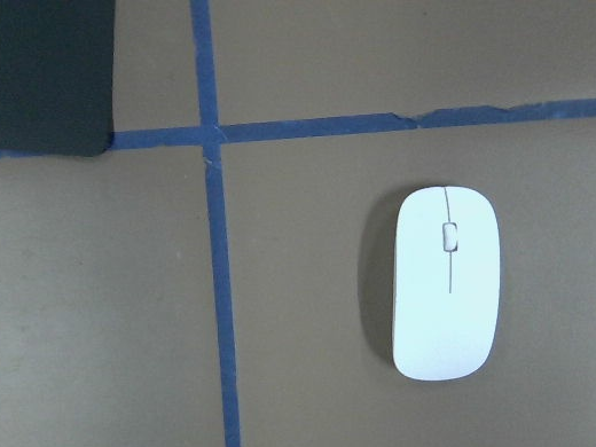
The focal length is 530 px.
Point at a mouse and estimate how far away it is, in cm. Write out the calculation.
Pixel: (447, 232)
Endpoints: (443, 379), (449, 186)
Span in pixels = √((449 − 443)² + (379 − 186)²) = 193 px
Physical span ≈ 11.0 cm
Depth = focal length × physical span ÷ span in pixels = 530 × 11.0 ÷ 193 = 30.2 cm
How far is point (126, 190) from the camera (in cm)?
30.3
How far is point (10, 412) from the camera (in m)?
0.328
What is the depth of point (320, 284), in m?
0.314
